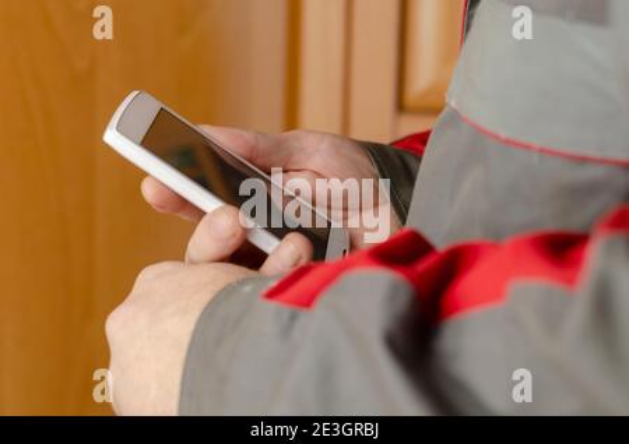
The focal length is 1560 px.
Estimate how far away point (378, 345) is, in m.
0.493
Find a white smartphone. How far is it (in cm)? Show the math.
Position in the image: (207, 172)
Edge pixels: (115, 113), (341, 256)
Apparent size = sqrt((341 - 115)^2 + (256 - 113)^2) = 267 px
Physical size ≈ 12.2 cm
Distance from the camera = focal length * physical size / apparent size = 1560 * 12.2 / 267 = 71.3 cm
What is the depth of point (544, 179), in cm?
56.4
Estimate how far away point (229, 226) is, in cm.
66.8
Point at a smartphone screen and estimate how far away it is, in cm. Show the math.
Position in the image: (224, 175)
Edge pixels: (151, 124), (326, 247)
Apparent size = sqrt((326 - 151)^2 + (247 - 124)^2) = 214 px
Physical size ≈ 9.8 cm
Distance from the camera = focal length * physical size / apparent size = 1560 * 9.8 / 214 = 71.4 cm
